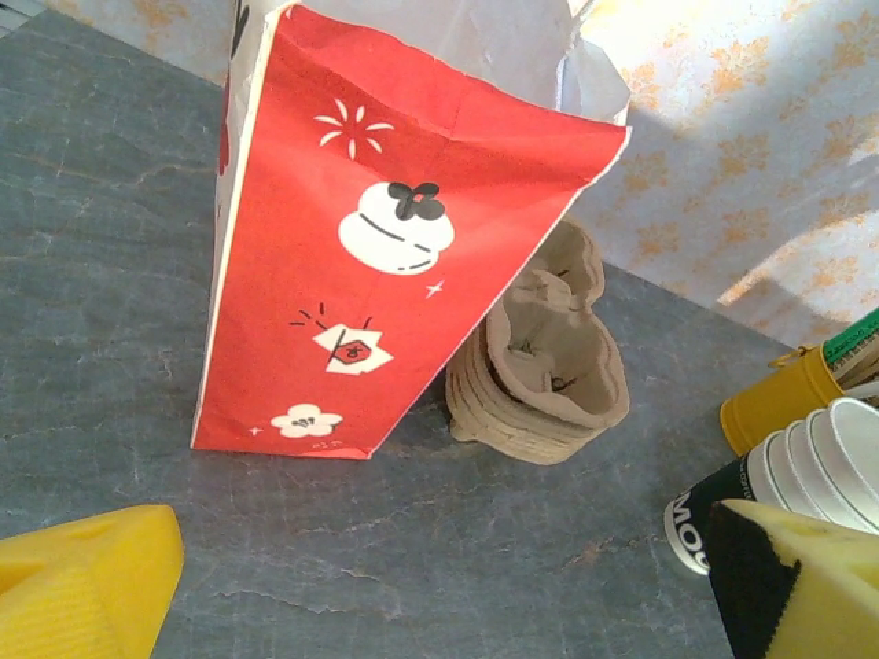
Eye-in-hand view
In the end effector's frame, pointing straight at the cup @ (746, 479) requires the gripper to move down.
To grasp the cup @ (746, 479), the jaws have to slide right.
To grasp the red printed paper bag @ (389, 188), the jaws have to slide left.
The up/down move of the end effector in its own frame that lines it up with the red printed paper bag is 3.7 cm up.
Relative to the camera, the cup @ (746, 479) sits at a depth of 37.0 cm.
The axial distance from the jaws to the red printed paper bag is 10.9 cm.
